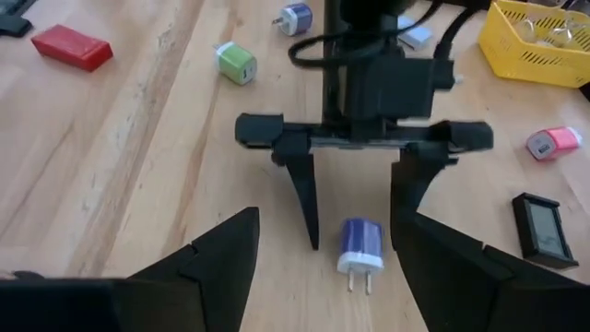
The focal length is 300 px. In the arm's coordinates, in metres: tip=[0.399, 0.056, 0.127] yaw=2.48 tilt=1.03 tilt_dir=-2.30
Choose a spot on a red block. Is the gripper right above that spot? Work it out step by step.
Red block: pixel (78, 50)
Where the gripper would land: (291, 305)
Offset right in the image ≈ -0.220 m
Offset up in the image ≈ 0.220 m
Image right, in the arm's axes = (cos(yaw), sin(yaw)) = (cos(2.48), sin(2.48)) = (-0.789, 0.614)
Image up, in the arm's axes = (-sin(yaw), cos(yaw)) = (-0.614, -0.789)
Move = offset right × image right + offset up × image up = -0.220 × (-0.789, 0.614) + 0.220 × (-0.614, -0.789) = (0.039, -0.309) m
Target = tip + move = (0.399, 0.056) + (0.039, -0.309) = (0.438, -0.253) m
Length of the move = √(0.039² + (-0.309)²) = 0.311 m
Lined up (within 0.02 m)? 0.311 ≥ 0.02, so no
